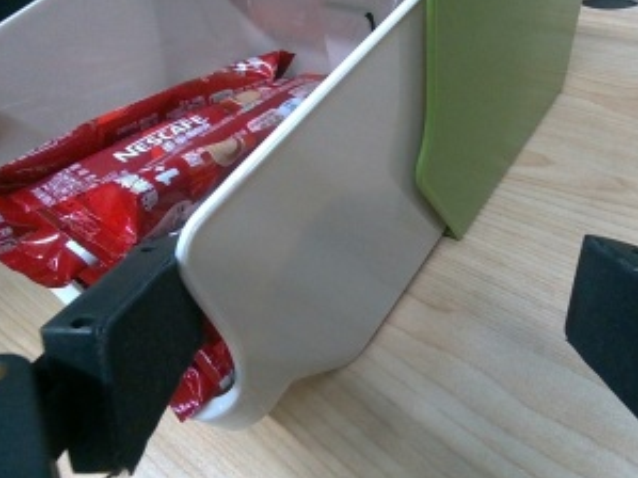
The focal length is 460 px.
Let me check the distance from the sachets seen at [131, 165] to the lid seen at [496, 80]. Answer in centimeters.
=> The distance is about 12.5 centimeters.
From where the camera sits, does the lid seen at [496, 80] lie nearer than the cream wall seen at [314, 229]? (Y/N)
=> N
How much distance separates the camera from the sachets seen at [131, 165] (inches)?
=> Maybe 5.7 inches.
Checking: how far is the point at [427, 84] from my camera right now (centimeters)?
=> Close to 12.6 centimeters.
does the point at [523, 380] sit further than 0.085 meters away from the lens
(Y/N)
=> Y
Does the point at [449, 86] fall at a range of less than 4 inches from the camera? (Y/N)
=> N
